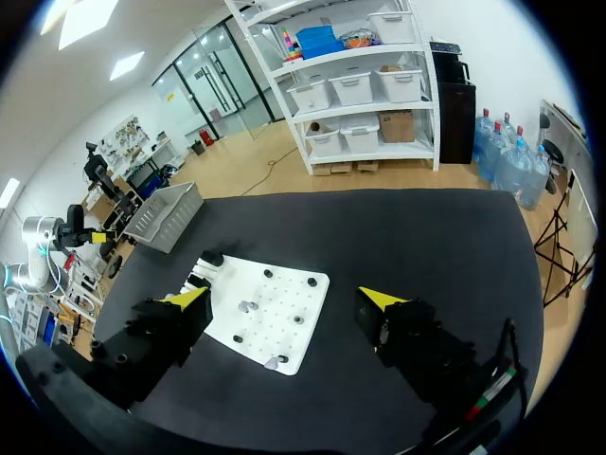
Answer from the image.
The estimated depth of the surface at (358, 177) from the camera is 159.6 cm.
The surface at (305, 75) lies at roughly 151.6 cm from the camera.
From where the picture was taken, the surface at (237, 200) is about 54.6 cm away.
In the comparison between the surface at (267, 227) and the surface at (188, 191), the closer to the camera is the surface at (267, 227).
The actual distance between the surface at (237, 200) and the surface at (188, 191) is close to 16.7 cm.
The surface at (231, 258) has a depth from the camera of 38.9 cm.
